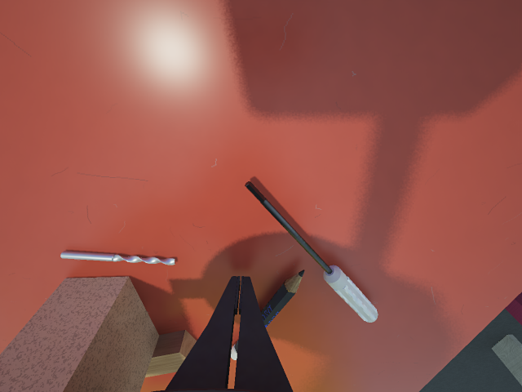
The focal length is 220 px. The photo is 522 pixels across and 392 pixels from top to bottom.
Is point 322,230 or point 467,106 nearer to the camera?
point 467,106

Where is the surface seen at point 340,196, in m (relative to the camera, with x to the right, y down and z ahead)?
(0.035, 0.000, 0.096)

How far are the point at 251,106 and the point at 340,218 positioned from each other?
64mm

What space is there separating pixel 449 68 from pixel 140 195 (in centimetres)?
12.1

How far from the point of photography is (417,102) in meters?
0.08

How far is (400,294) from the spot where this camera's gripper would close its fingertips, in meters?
0.10

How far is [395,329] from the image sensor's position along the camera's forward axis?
0.16 m

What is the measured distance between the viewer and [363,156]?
0.09 m

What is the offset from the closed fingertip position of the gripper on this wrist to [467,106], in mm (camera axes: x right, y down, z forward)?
(83, -76, -42)

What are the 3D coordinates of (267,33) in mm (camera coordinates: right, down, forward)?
(2, -48, 64)

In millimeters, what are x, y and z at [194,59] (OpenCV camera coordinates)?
(-20, -42, 67)

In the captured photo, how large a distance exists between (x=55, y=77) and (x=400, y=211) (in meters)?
0.14

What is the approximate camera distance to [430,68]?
0.07 metres

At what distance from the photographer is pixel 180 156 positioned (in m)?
0.08

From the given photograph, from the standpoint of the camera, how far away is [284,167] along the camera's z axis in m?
0.09

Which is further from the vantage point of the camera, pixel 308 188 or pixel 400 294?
pixel 400 294

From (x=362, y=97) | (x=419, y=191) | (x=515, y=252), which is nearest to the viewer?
(x=362, y=97)

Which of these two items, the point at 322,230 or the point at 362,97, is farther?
the point at 322,230

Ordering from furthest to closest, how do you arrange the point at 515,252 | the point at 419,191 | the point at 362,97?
the point at 515,252 → the point at 419,191 → the point at 362,97

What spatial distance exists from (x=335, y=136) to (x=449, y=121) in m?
0.04

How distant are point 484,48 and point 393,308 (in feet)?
0.47

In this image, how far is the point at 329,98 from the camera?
74 millimetres

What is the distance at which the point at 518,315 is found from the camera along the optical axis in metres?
1.19

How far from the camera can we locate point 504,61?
0.07 meters

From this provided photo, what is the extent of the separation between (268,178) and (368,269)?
8.1 centimetres
